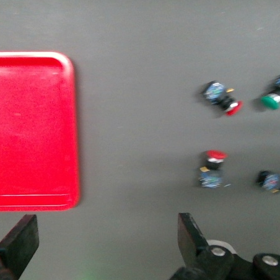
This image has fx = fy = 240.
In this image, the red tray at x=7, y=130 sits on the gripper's left.
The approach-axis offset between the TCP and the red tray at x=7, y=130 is 355mm.
